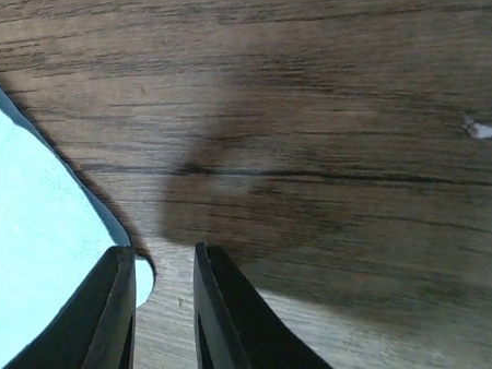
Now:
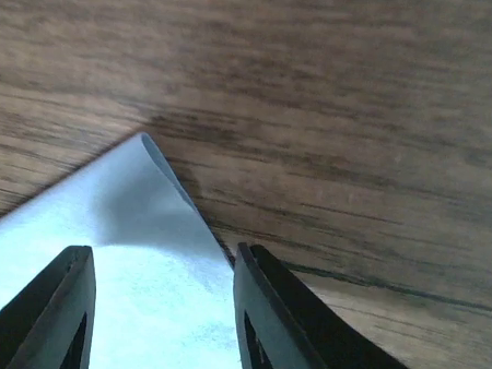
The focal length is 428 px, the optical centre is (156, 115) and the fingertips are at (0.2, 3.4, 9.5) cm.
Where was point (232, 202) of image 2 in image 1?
[61, 119]
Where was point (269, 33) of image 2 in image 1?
out of view
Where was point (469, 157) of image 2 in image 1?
[221, 18]
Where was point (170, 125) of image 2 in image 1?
out of view
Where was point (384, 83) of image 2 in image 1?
out of view
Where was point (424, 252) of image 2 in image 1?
[221, 127]
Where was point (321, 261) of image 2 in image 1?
[143, 158]
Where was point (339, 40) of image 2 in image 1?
out of view
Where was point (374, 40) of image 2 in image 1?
out of view
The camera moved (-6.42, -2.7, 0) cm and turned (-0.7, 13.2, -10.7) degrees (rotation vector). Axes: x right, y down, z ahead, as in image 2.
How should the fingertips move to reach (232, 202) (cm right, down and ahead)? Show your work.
Match in image 1: (61, 119)
Lens distortion: small
With the camera's turn undone = (61, 119) rotated by (0.7, -13.2, 10.7) degrees = (-48, 85)
Shift in x = -48 − 232 = -280 px
Pixels from centre = -48 − 156 = -204 px
Depth = (focal length × move right − pixels from centre × move ahead) ÷ shift = (428 × (-6.42) − (-204) × 0) ÷ (-280) = (-2747.76 − 0) ÷ (-280) = -2747.76 ÷ (-280) = 9.8 cm
Right of the camera = (x − centre x) × depth ÷ focal length = (232 − 156) × 9.8 ÷ 428 = 1.7 cm
Down from the camera = (y − centre y) × depth ÷ focal length = (202 − 115) × 9.8 ÷ 428 = 2.0 cm
From the fingertips = (right, down, depth) − fingertips = (1.7, 2.0, 9.8) − (0.2, 3.4, 9.5) = (1.5, -1.4, 0.3) cm
If I closed now, would that point be between the fingertips? maybe
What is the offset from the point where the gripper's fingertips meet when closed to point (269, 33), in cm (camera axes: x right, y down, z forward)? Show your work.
Match in image 1: out of view, so can't triangulate
Depth ≈ 8.7 cm
Right of the camera = (x − centre x) × depth ÷ focal length = (269 − 156) × 8.7 ÷ 428 = 2.3 cm
Down from the camera = (y − centre y) × depth ÷ focal length = (33 − 115) × 8.7 ÷ 428 = -1.7 cm
From the fingertips = (right, down, depth) − fingertips = (2.3, -1.7, 8.7) − (0.2, 3.4, 9.5) = (2.1, -5.1, -0.8) cm
If I closed now, would that point be between the fingertips? no
